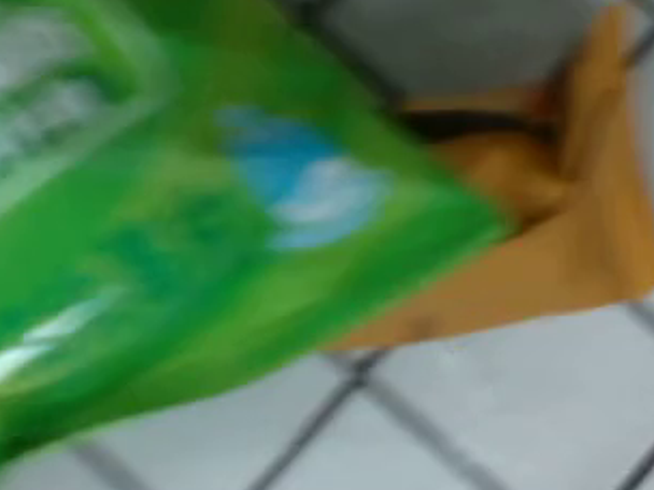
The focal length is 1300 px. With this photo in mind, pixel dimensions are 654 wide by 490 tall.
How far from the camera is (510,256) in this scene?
0.742 ft

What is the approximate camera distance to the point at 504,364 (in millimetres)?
236

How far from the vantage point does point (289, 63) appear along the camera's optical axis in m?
0.163

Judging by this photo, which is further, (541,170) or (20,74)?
(541,170)

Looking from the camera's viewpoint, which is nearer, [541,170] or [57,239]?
[57,239]

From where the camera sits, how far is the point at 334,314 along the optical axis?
0.172 meters

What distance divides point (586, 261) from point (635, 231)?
0.038 ft

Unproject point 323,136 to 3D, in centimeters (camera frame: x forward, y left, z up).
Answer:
(16.1, 0.0, 1.3)

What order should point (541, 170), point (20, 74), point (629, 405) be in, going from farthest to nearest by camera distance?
point (629, 405)
point (541, 170)
point (20, 74)

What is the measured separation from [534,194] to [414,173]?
5.2 centimetres

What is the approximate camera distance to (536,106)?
0.767 feet

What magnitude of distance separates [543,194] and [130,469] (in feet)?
0.284

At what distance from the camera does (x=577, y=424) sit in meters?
0.236

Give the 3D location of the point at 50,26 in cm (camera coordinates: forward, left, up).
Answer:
(15.0, 3.2, 2.5)

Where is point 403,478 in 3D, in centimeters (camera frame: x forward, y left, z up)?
(23.3, -1.4, -4.2)

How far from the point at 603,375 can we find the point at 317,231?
0.094 m

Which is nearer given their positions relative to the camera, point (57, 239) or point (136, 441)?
point (57, 239)

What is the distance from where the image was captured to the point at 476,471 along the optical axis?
0.234 m

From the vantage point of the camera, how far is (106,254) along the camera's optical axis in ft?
0.507

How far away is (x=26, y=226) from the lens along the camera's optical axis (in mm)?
152

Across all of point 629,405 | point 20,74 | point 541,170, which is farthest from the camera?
point 629,405

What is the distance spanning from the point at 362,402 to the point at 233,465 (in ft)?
0.084

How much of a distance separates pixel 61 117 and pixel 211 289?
0.028 meters
